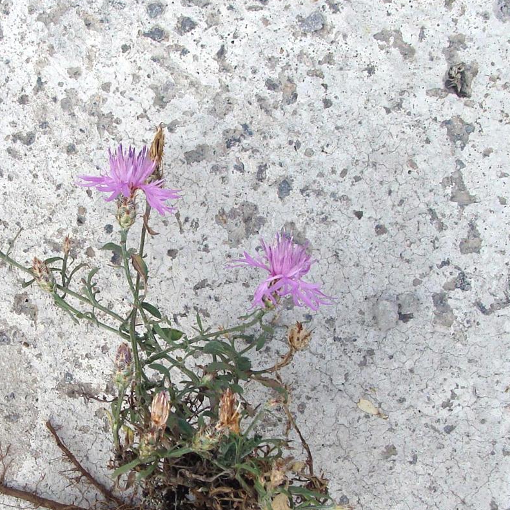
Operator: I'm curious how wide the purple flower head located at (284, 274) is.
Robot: roughly 2.6 cm
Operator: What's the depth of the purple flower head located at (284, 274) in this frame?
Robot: roughly 29.4 cm
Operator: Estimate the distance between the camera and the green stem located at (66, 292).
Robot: roughly 29.6 cm
